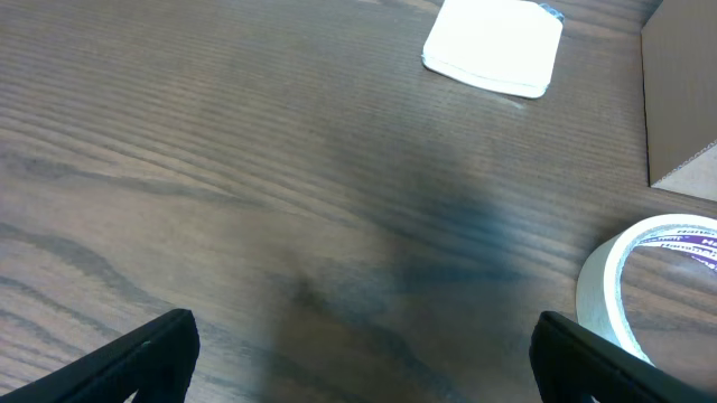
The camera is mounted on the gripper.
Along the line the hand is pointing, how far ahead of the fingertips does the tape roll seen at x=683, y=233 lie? Estimated 76 mm.
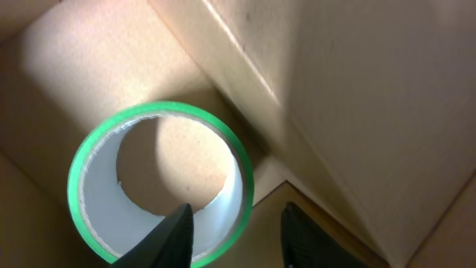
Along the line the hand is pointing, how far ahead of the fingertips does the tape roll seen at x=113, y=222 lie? Estimated 27 mm.
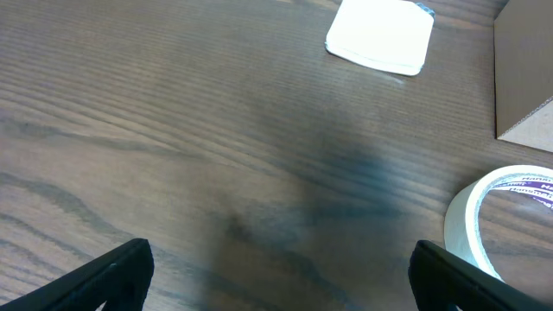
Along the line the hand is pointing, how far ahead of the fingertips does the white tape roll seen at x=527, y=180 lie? Estimated 76 mm.
